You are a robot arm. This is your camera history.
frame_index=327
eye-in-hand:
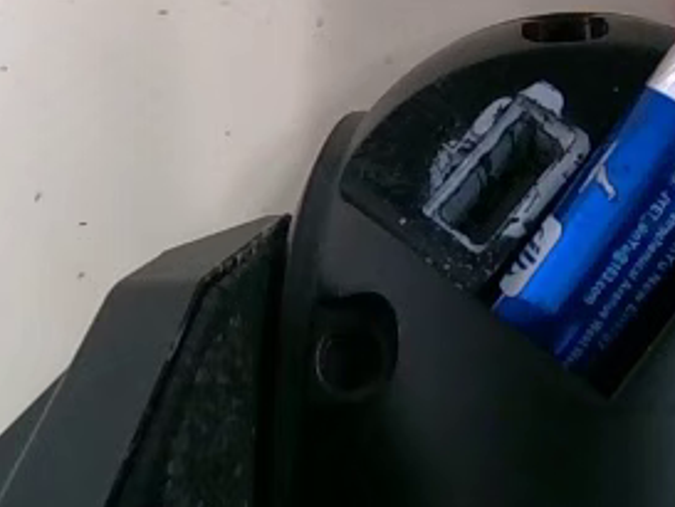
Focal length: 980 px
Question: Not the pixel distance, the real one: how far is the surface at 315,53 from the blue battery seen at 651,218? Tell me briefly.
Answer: About 52 mm, straight-line.

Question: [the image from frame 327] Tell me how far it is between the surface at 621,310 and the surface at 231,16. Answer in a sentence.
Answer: My estimate is 65 mm.

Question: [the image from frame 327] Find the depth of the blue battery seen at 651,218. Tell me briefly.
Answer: 78 mm.

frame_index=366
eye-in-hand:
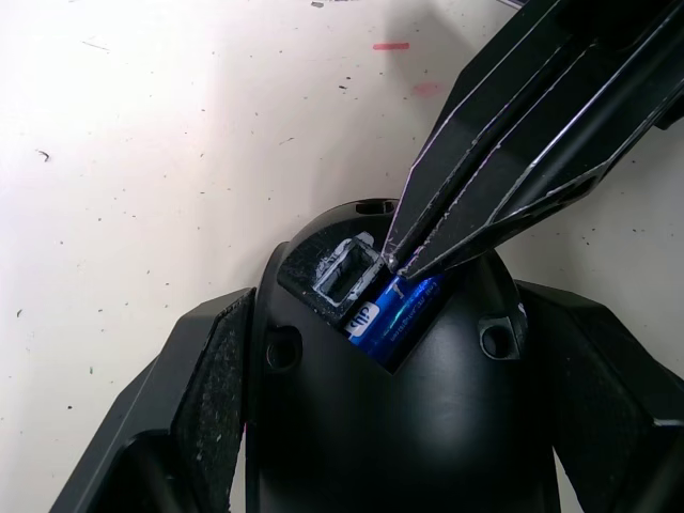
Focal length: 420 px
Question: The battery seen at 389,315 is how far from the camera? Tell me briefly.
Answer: 80 mm from the camera.

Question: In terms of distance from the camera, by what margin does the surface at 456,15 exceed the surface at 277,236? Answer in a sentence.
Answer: It's 20 mm farther away.

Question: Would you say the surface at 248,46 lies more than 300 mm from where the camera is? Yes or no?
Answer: No

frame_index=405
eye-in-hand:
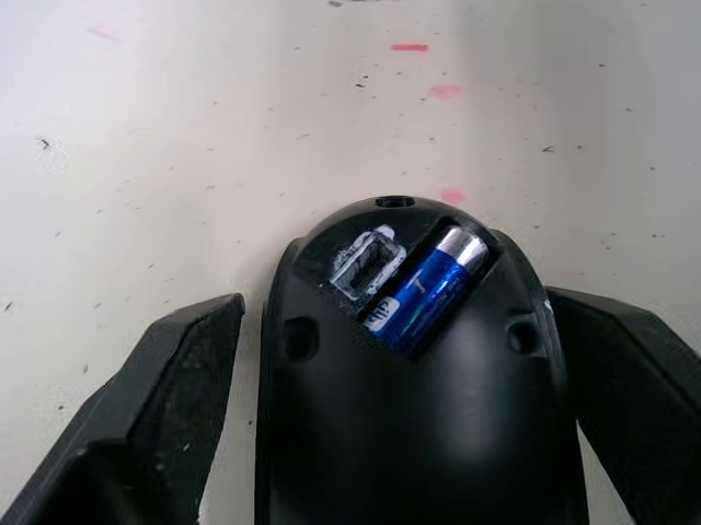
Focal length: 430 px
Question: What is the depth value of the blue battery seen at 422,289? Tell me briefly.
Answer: Depth: 87 mm.

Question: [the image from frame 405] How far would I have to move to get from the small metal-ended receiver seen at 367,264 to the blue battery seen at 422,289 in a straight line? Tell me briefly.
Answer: Roughly 13 mm in a straight line.

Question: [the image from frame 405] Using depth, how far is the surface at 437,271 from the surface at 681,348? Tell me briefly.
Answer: Just about 42 mm.

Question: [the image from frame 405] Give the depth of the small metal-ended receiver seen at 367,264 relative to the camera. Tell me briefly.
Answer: 91 mm, roughly.

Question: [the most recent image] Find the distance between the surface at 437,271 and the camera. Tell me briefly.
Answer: About 88 mm from the camera.

